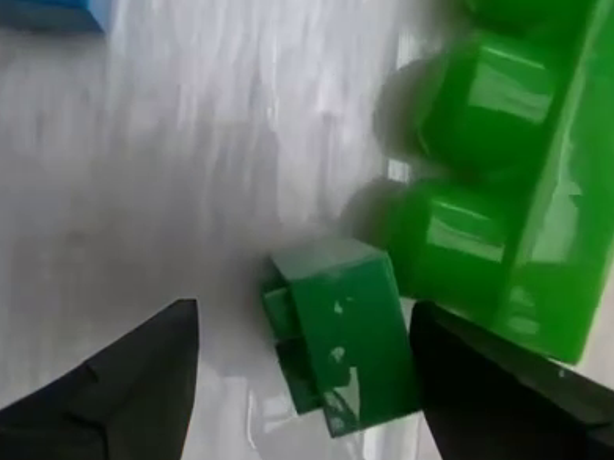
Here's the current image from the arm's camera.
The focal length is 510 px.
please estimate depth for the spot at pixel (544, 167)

approximately 4.0 inches

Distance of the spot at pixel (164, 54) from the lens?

approximately 4.6 inches

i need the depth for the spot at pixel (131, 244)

approximately 4.7 inches

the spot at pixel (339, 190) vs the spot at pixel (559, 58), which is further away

the spot at pixel (339, 190)

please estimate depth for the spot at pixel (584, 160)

approximately 4.0 inches

